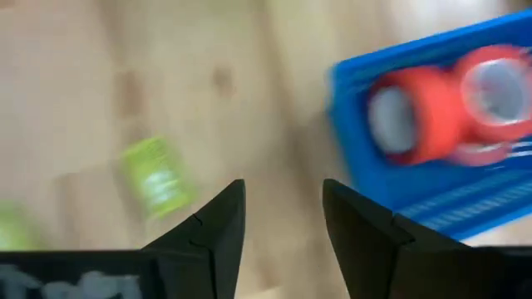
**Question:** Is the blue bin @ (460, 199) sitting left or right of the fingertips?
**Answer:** right

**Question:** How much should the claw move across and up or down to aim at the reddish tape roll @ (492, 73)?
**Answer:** right by 12.9 cm; up by 4.1 cm

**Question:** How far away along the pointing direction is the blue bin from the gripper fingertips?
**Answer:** approximately 6.9 cm

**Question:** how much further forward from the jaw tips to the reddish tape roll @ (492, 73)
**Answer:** approximately 7.5 cm

